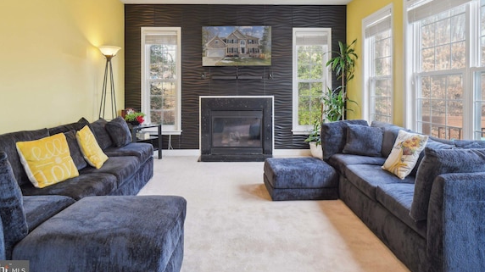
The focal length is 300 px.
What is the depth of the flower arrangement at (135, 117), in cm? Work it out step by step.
Endpoints: (123, 117), (144, 117)
Real size ≈ 34.5 cm
Size in the image = 144 − 123 = 21 px
Depth = focal length × real size / size in the image = 300 × 34.5 / 21 = 492.9 cm
